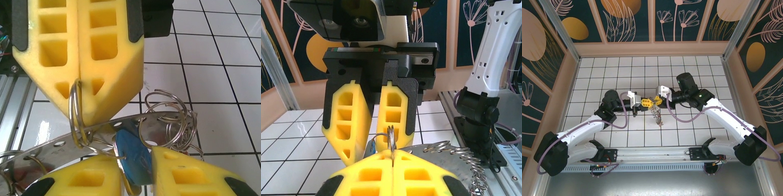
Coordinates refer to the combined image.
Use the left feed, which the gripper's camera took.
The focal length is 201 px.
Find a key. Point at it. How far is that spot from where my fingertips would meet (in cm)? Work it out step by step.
Where the fingertips would meet: pixel (139, 158), depth ~ 9.3 cm
Key: pixel (132, 155), depth ~ 8.8 cm
Ahead = object depth - fingertip depth = 8.8 - 9.3 = -0.5 cm
Right of the fingertips ~ -0.3 cm
Down from the fingertips ~ -0.3 cm
Total distance = sqrt(ahead**2 + right**2 + down**2) = sqrt((-0.5)**2 + (-0.3)**2 + (-0.3)**2) = 0.7 cm
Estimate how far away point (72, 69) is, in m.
0.07
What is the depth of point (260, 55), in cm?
49.0
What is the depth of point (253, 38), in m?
0.53
